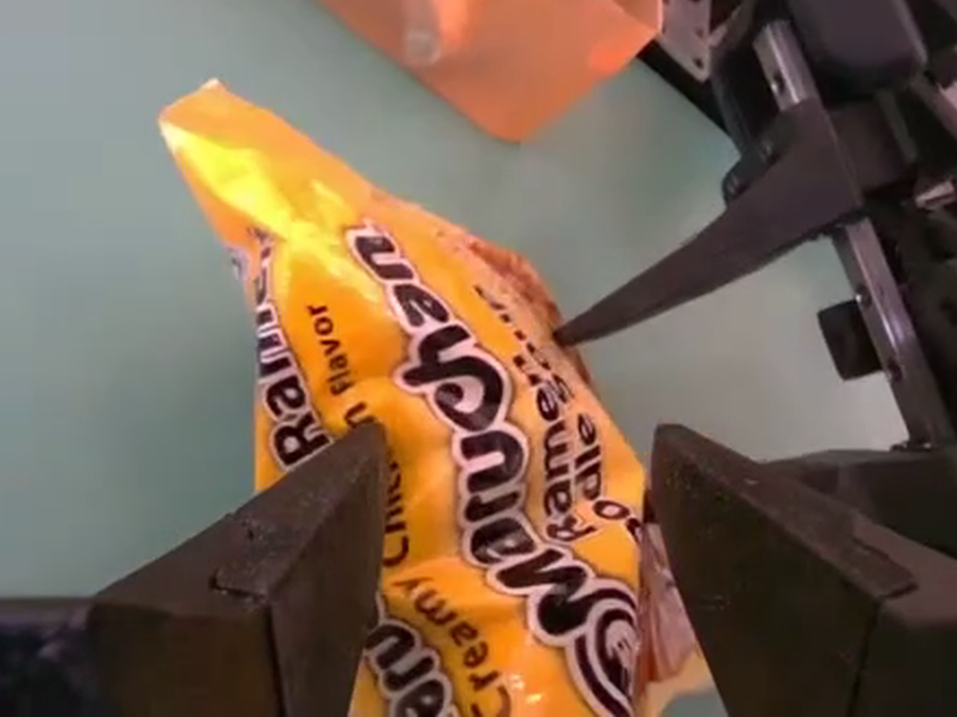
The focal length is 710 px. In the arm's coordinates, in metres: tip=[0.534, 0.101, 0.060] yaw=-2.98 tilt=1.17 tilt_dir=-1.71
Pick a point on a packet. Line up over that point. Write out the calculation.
Packet: pixel (433, 388)
Spot straight below the gripper: (370, 562)
Gap right in the picture ≈ -0.019 m, ignoring height (the point only appears right of the landing spot because of the viewpoint)
Gap up in the picture ≈ 0.003 m
Picture right, in the arm's axes = (cos(yaw), sin(yaw)) = (cos(-2.98), sin(-2.98)) = (-0.987, -0.161)
Picture up, in the arm's axes = (-sin(yaw), cos(yaw)) = (0.161, -0.987)
Move = gap right · picture right + gap up · picture up = -0.019 · (-0.987, -0.161) + 0.003 · (0.161, -0.987) = (0.019, 0.000) m
Goal = tip + move = (0.534, 0.101) + (0.019, 0.000) = (0.553, 0.101) m
Length of the move = √(0.019² + 0.000²) = 0.019 m
Lined up to begin with (within 0.02 m)? 0.019 < 0.02, so yes
